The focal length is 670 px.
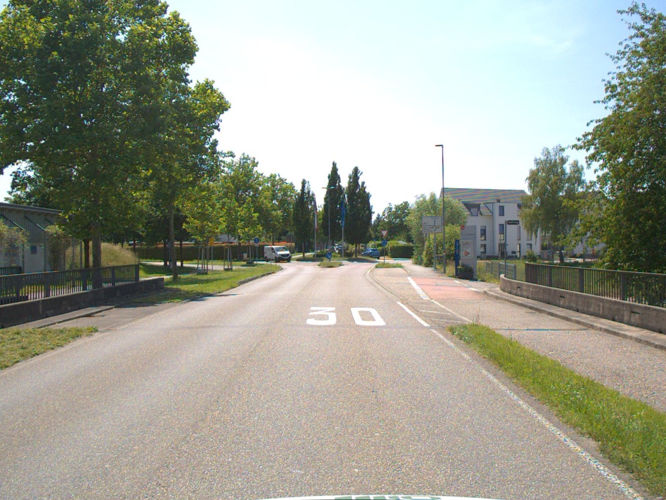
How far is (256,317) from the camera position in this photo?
48.1 feet

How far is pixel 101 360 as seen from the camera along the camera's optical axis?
9.54 m

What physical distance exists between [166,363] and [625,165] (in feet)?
57.1

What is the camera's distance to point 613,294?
52.0ft

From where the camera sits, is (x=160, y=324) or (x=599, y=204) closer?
(x=160, y=324)

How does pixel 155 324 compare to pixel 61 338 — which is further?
pixel 155 324

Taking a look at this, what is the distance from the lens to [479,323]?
12980 mm

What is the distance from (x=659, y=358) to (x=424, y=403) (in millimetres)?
4690

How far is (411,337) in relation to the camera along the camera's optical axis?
1145cm

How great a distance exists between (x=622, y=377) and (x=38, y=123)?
81.1 feet

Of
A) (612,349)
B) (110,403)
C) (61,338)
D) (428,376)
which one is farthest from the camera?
(61,338)

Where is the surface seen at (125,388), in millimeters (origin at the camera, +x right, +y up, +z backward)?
(-2273, -1447, -7457)

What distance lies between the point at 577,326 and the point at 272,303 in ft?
27.0

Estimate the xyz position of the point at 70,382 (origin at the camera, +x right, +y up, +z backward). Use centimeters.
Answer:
(-306, -148, -794)

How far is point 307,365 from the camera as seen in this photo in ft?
28.5

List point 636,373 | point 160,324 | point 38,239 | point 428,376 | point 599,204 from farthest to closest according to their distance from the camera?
1. point 38,239
2. point 599,204
3. point 160,324
4. point 636,373
5. point 428,376

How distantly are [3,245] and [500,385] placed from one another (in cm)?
3142

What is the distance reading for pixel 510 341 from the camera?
413 inches

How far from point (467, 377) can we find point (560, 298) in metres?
9.69

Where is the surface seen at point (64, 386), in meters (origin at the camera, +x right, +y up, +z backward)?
(-3.11, -1.50, -7.89)

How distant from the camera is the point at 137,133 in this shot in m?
23.6

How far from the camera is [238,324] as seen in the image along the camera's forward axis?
1339cm

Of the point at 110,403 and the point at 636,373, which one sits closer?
the point at 110,403
